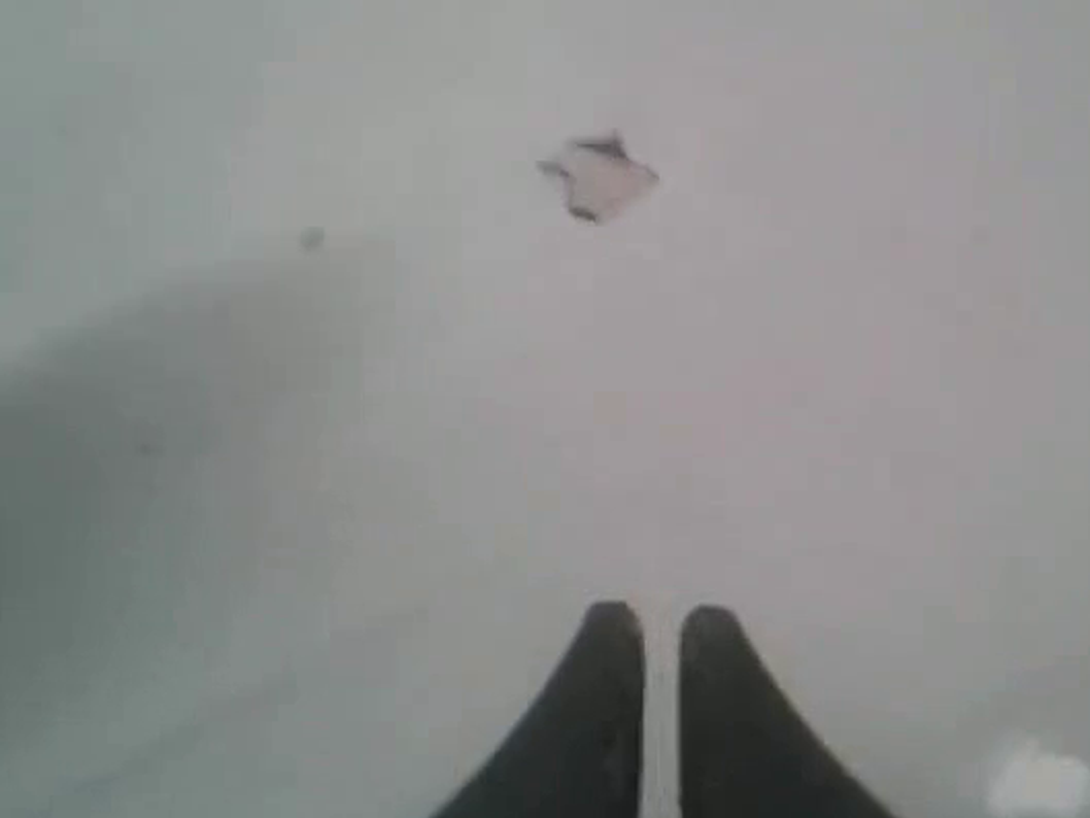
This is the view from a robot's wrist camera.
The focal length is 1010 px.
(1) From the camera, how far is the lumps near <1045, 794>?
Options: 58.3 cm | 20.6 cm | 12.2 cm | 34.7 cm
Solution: 20.6 cm
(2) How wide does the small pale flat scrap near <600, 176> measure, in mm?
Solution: 19 mm.
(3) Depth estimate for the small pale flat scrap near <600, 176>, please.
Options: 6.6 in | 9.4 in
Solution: 9.4 in
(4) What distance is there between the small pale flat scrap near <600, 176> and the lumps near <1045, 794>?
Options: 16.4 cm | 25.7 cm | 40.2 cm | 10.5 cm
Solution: 16.4 cm
